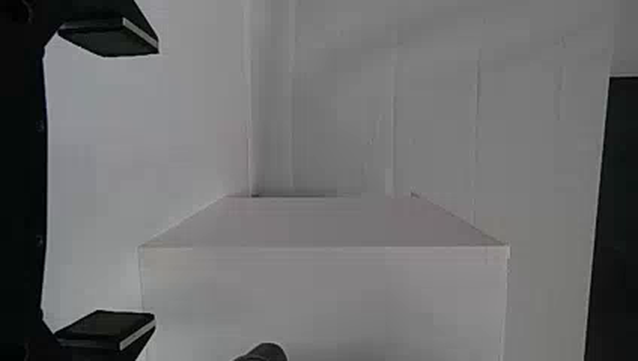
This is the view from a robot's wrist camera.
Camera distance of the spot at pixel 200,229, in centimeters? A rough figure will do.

43 cm

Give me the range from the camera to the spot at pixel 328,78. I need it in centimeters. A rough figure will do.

91 cm

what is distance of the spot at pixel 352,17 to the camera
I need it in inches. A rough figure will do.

35 in

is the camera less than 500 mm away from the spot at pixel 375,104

No

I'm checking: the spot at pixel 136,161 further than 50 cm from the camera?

No

